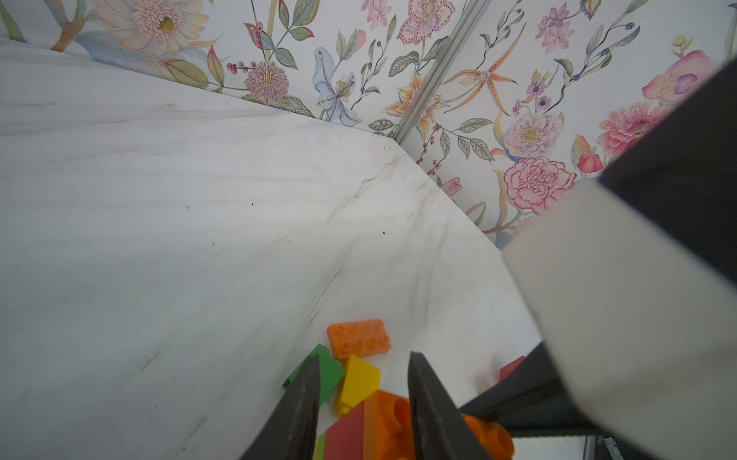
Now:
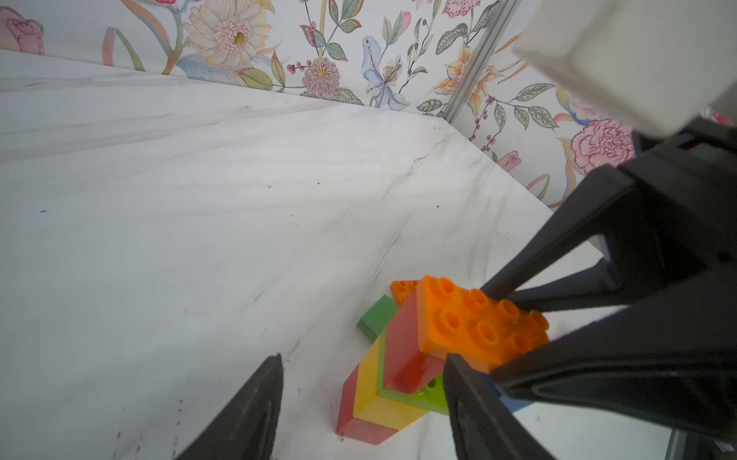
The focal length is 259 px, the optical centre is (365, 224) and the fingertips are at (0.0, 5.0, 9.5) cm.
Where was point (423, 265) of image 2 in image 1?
[366, 300]
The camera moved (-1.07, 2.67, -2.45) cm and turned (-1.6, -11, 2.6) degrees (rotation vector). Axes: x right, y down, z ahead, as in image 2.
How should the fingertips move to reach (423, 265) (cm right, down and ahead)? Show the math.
Match in image 1: (366, 300)
Lens distortion: small
With the camera's turn undone = (366, 300) rotated by (1.6, 11, -2.6) degrees = (420, 292)
Disparity in y = 292 - 265 = 27 px
Pixels from centre = 292 - 224 = 68 px
Depth = (focal length * move down - pixels from centre * move ahead) / disparity = (259 * 2.67 - 68 * (-2.45)) / 27 = (691.53 - (-166.6)) / 27 = 858.13 / 27 = 31.8 cm
Right of the camera ≈ 7.2 cm
Down from the camera ≈ 4.7 cm
Offset = (right, down, depth) - fingertips = (7.2, 4.7, 31.8) - (0.0, 5.0, 9.5) = (7.2, -0.3, 22.3) cm
Is that point where the fingertips would close? no
